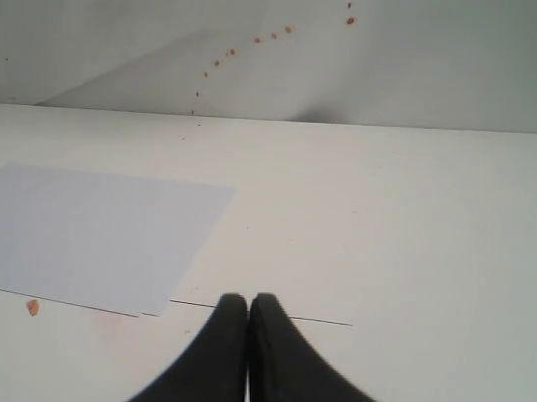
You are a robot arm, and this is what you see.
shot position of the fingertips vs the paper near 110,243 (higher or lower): lower
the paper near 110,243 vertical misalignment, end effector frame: down: 0.113 metres
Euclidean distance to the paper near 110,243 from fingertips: 0.373 metres
